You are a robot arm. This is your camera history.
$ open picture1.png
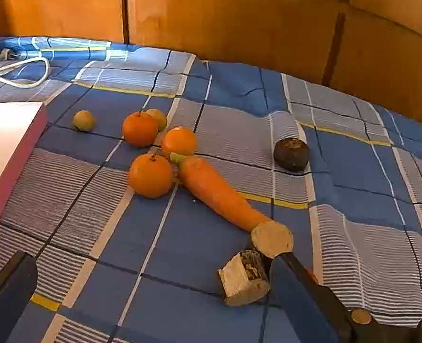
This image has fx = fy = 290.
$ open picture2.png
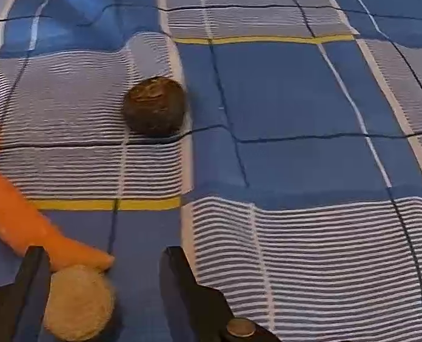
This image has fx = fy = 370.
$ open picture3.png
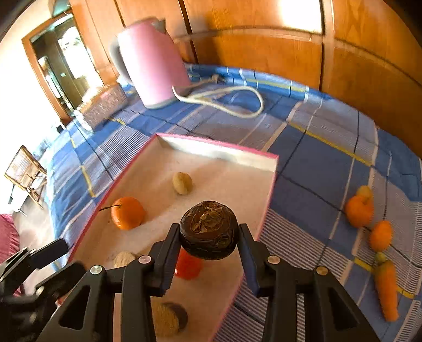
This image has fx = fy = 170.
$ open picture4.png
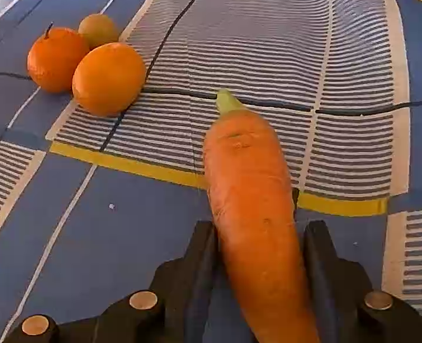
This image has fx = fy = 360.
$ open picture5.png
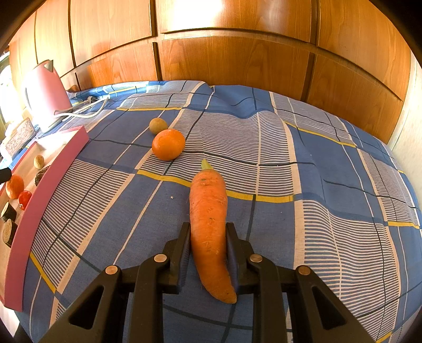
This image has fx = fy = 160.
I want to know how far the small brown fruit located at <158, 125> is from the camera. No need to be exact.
The z-distance from the camera to the small brown fruit located at <158, 125> is 21 centimeters.
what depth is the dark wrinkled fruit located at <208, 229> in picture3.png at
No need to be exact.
Seen from the camera, the dark wrinkled fruit located at <208, 229> in picture3.png lies at a depth of 10 centimeters.
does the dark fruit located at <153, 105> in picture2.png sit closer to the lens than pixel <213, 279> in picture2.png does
no
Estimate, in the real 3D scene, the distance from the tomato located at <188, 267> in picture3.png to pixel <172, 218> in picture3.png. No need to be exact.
As the crow flies, the tomato located at <188, 267> in picture3.png to pixel <172, 218> in picture3.png is 7 centimeters.
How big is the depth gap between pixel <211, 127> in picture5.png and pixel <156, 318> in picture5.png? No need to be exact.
From the camera, pixel <211, 127> in picture5.png is more distant than pixel <156, 318> in picture5.png by 18 centimeters.
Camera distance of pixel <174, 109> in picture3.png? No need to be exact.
In camera coordinates, pixel <174, 109> in picture3.png has a depth of 37 centimeters.
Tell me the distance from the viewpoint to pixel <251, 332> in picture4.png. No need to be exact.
The image puts pixel <251, 332> in picture4.png at a depth of 11 centimeters.
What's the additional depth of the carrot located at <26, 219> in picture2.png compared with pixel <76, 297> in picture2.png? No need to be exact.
The additional distance from the camera to the carrot located at <26, 219> in picture2.png, beyond pixel <76, 297> in picture2.png, is 3 centimeters.
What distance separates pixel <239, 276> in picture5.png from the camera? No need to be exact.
From where the picture was taken, pixel <239, 276> in picture5.png is about 7 centimeters away.
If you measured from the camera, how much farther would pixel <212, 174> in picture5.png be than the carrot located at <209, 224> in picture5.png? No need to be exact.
Along the viewing axis, pixel <212, 174> in picture5.png lies beyond the carrot located at <209, 224> in picture5.png by 2 centimeters.
